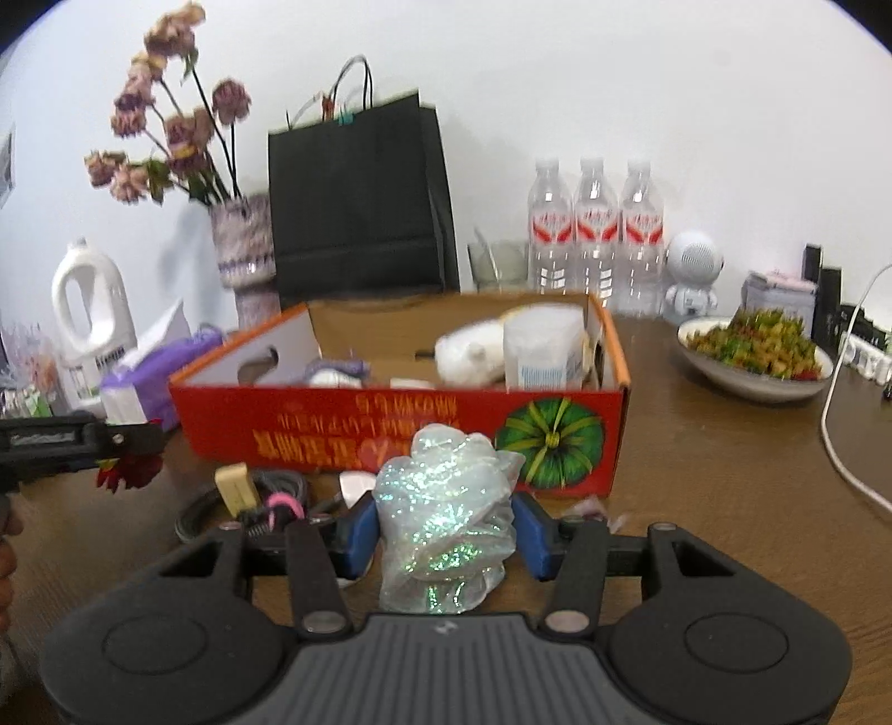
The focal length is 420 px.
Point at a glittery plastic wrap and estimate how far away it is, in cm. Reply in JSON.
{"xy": [444, 499], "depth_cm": 12.0}
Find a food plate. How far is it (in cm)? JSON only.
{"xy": [763, 388], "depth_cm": 27.3}
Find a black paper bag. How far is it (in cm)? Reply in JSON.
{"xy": [360, 202], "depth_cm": 49.9}
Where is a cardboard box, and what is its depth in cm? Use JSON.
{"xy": [265, 421], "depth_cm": 25.9}
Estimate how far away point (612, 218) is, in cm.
48.0
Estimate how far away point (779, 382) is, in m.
0.260
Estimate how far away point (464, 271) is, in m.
0.617
